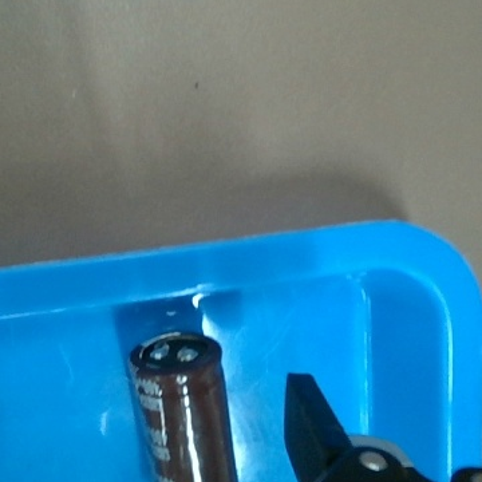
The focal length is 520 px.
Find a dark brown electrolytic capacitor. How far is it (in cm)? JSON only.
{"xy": [177, 374], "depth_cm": 15.4}
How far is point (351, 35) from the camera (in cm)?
17.2
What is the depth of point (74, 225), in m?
0.170
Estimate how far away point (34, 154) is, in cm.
16.5
